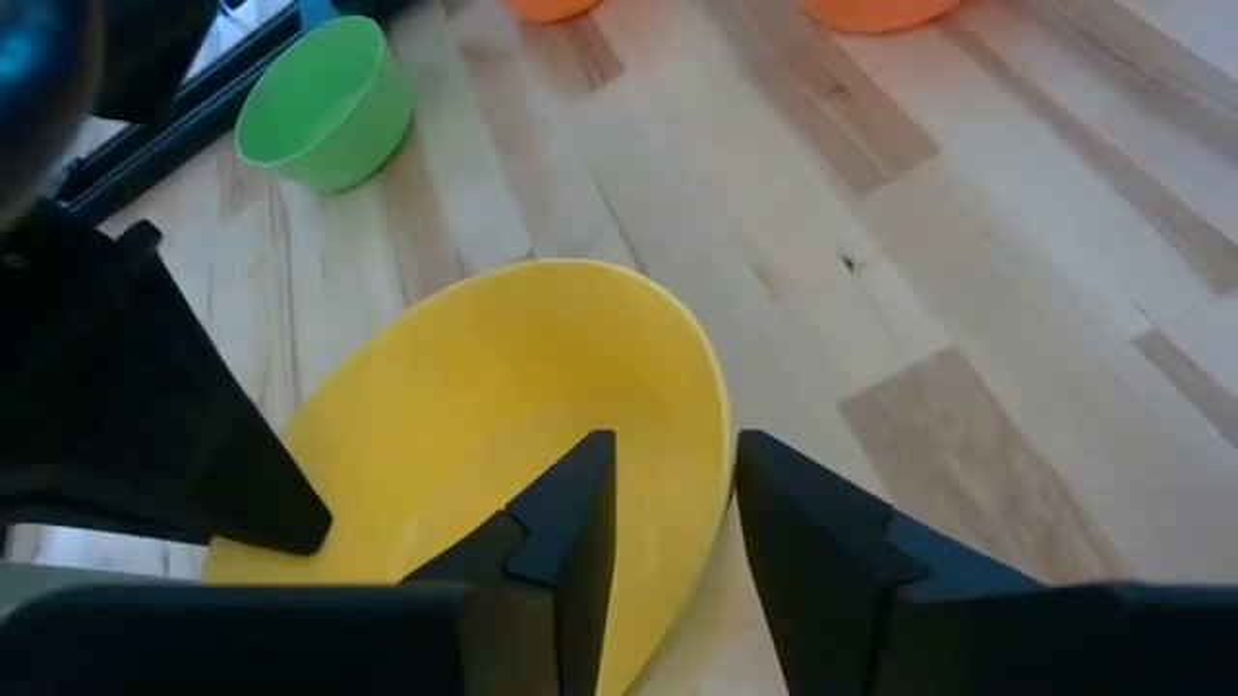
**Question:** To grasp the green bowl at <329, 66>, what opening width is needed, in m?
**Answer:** 0.102 m

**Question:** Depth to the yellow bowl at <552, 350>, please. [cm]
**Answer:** 15.6 cm

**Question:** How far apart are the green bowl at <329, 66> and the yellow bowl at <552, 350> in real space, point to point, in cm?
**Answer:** 38.5 cm

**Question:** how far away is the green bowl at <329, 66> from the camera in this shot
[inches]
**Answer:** 16.9 in

